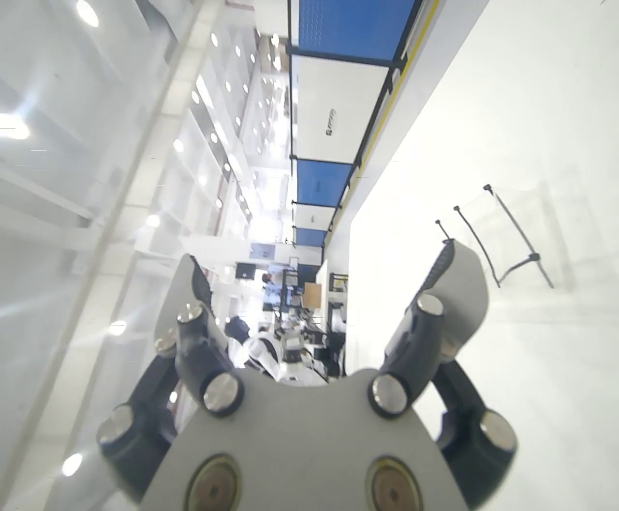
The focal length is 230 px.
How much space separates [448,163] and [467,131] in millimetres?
46

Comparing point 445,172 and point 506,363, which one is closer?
point 506,363

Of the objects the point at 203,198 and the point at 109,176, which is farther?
the point at 203,198

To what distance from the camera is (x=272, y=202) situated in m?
6.048

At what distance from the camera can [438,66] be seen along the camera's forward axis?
1.515 m

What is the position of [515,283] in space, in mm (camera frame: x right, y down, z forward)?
(195, 38, 210)

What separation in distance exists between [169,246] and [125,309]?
136.2cm

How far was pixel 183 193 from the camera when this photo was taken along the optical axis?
461.0 cm

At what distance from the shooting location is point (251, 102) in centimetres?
544.7

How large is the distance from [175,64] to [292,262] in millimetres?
4719

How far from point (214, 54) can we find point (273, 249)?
4666 millimetres

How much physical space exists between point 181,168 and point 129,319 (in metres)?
3.073

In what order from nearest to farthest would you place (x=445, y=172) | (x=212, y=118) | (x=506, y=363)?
1. (x=506, y=363)
2. (x=445, y=172)
3. (x=212, y=118)

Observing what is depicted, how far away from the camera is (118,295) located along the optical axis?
3.162 metres

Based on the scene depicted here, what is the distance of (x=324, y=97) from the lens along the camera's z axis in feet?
7.904

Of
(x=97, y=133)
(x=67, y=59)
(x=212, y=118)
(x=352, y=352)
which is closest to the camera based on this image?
(x=352, y=352)

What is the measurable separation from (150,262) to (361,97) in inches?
167.16

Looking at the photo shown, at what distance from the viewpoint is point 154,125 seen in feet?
13.074

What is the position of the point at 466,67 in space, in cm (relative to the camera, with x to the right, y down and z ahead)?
(21.1, -24.3, 30.0)

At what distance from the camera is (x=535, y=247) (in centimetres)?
19.6

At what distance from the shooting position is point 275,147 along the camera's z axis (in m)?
5.579

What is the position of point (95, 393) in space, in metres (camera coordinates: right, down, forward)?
(-3.049, 2.099, 2.976)
